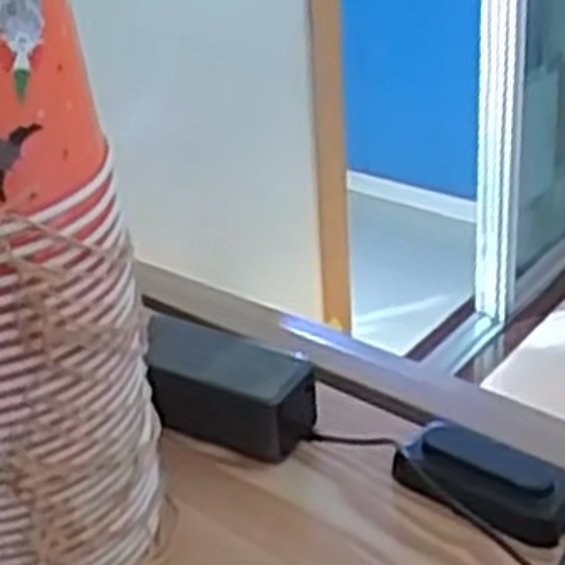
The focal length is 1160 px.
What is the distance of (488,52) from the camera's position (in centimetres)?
242.1

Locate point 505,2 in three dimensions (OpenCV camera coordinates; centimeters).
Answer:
(46.4, -58.3, 238.0)

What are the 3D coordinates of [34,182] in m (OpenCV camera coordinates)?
(-0.112, -0.045, 0.524)

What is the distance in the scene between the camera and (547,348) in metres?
2.15

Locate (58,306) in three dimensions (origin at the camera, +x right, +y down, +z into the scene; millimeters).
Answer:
(-104, 11, 542)

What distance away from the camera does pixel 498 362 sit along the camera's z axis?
7.044 ft

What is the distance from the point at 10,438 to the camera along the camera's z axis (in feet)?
1.85

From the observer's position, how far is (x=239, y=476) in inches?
28.40

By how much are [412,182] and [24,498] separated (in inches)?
86.78

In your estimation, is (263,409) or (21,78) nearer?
(21,78)

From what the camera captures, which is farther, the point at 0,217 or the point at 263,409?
the point at 263,409

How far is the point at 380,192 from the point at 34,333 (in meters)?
2.18

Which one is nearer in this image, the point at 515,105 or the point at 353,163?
the point at 515,105

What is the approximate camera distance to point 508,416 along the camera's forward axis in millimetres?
766

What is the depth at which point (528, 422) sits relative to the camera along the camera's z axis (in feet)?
2.47

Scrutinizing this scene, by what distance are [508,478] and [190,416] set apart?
19.9 cm

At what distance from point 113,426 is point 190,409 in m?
0.13

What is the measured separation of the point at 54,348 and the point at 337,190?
1.98 metres

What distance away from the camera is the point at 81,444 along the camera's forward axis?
0.59 m

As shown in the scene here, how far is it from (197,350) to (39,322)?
0.734 ft

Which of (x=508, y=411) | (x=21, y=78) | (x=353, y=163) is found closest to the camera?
(x=21, y=78)

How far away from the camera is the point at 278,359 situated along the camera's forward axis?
76.7 cm

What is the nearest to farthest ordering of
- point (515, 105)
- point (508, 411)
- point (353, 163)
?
point (508, 411)
point (515, 105)
point (353, 163)
